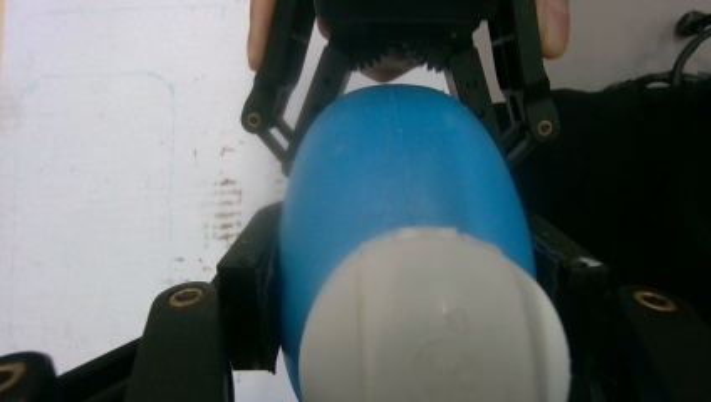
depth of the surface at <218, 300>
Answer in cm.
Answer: 7.0cm
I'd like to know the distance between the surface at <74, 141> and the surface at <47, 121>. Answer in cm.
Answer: 3.9cm
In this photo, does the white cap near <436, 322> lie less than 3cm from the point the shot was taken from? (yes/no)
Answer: no
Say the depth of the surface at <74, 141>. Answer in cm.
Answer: 39.1cm
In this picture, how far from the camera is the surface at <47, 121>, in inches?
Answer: 15.5in
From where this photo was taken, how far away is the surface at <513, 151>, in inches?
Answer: 5.4in
